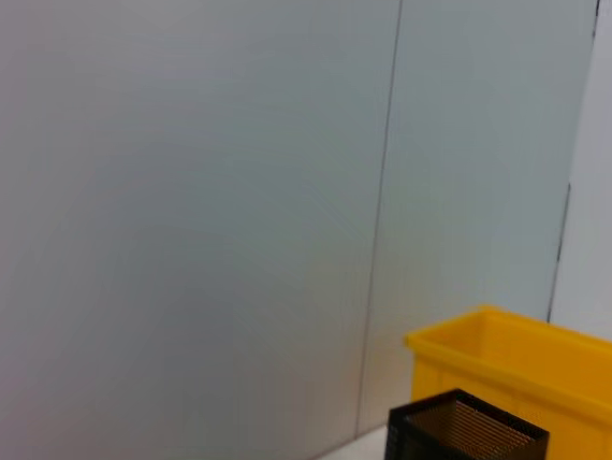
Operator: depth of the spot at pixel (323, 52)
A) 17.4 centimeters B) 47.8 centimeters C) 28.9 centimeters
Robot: B
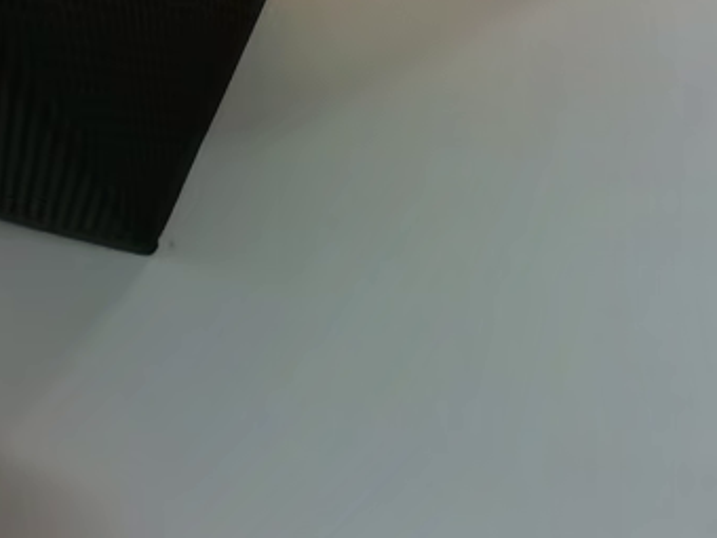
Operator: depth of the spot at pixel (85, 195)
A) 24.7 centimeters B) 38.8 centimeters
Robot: A
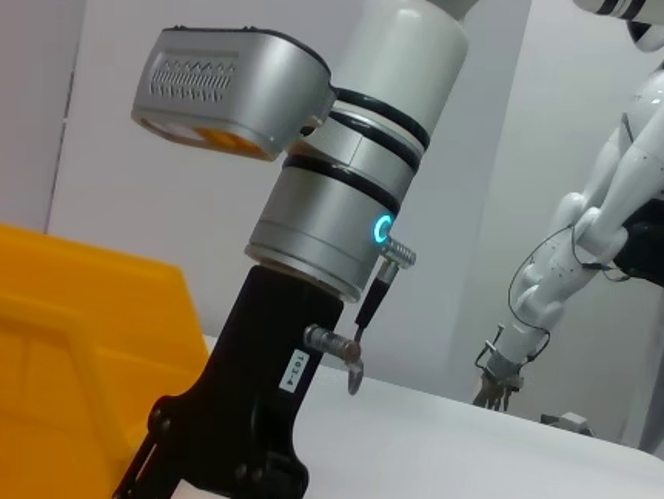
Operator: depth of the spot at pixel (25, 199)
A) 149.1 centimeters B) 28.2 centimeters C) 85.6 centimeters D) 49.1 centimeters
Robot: C
